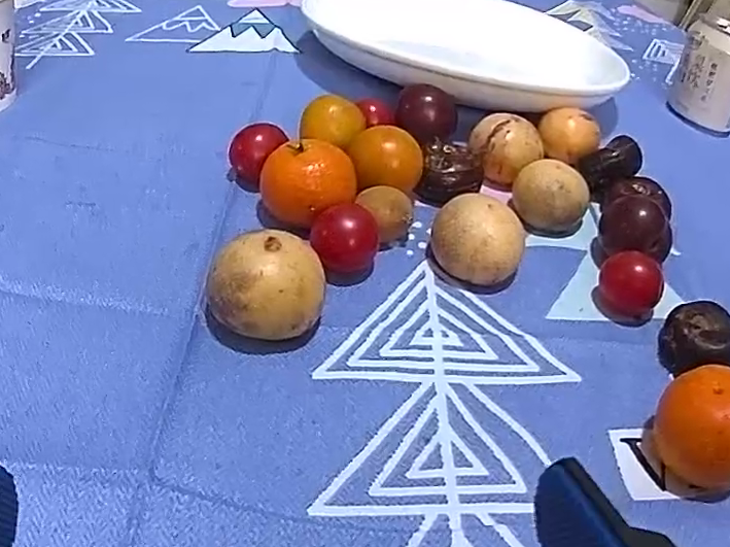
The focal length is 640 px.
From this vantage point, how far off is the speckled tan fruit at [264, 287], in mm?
233 mm
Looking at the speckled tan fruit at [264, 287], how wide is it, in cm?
4.5 cm
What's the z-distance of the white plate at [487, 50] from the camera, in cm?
48.9 cm
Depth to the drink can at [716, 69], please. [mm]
395 mm
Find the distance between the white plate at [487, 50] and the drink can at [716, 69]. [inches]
7.8 in
